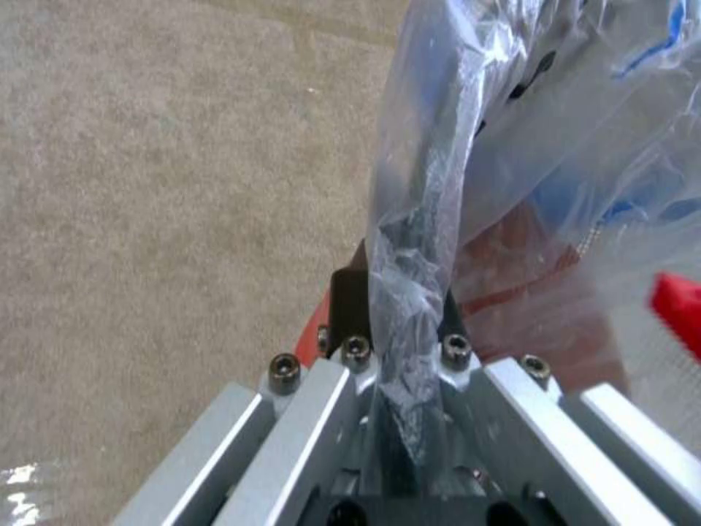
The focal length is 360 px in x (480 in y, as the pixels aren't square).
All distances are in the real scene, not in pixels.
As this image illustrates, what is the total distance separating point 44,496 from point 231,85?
50.9cm

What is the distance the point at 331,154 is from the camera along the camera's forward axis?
2.166 feet

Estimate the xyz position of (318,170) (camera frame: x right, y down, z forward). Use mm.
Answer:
(-57, -122, 636)

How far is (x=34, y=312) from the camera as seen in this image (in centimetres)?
40.2

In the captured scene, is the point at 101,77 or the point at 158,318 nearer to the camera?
the point at 158,318

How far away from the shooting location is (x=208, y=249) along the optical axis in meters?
0.507

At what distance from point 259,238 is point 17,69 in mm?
381

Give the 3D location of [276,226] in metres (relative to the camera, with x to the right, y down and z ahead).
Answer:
(-0.118, -0.043, 0.563)

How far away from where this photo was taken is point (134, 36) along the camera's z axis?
596 mm

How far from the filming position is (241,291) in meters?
0.502

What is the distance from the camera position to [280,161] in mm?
612

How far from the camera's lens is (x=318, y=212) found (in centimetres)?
60.2

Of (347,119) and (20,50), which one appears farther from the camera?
(347,119)

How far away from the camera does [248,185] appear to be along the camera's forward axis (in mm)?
570

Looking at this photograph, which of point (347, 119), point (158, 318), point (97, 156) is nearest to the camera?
point (158, 318)

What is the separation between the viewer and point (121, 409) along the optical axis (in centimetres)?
40.0

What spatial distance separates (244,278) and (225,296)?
0.112 ft

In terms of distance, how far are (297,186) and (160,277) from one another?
239 millimetres

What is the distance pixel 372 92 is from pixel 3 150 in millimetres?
609

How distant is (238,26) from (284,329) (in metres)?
0.476

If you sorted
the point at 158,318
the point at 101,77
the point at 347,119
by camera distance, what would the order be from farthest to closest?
the point at 347,119 → the point at 101,77 → the point at 158,318

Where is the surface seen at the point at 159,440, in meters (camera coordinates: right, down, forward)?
(-0.219, 0.152, 0.403)

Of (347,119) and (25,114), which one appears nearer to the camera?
(25,114)
